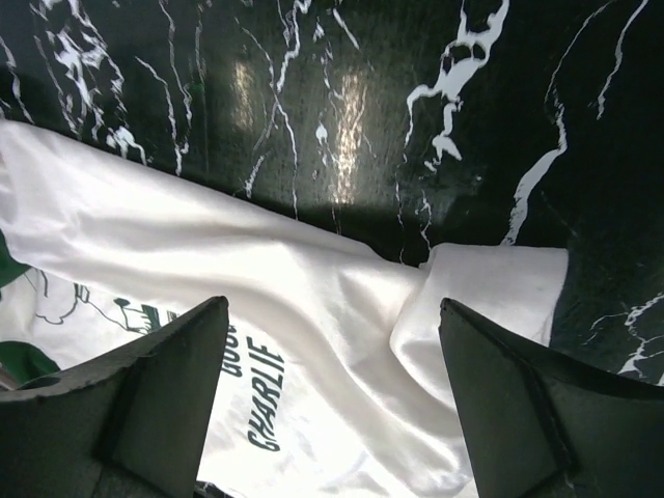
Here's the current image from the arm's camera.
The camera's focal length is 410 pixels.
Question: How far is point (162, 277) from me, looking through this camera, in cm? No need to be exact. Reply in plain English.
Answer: Roughly 28 cm from the viewpoint.

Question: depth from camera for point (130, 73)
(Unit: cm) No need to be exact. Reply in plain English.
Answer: About 22 cm.

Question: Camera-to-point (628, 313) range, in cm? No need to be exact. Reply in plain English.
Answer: Around 17 cm.

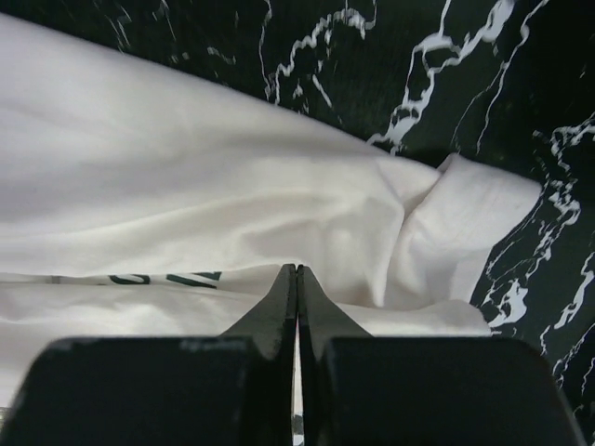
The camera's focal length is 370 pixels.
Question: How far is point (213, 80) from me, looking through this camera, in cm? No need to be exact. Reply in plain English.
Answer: Roughly 18 cm from the viewpoint.

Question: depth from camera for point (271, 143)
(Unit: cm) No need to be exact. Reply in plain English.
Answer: About 19 cm.

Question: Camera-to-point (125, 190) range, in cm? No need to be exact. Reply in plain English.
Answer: Around 18 cm.

